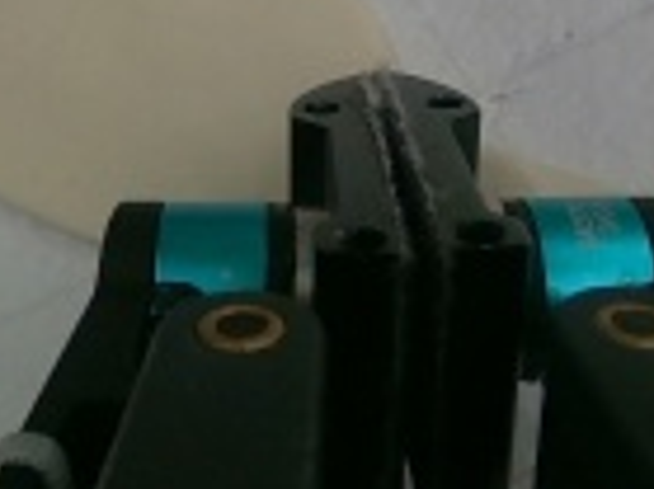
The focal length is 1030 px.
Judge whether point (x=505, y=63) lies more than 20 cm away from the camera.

No

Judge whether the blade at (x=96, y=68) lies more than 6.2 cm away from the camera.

Yes

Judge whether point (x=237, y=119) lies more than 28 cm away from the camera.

No

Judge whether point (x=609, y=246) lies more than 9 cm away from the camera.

No

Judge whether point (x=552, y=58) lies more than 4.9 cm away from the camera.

Yes

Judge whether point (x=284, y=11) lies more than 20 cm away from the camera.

No

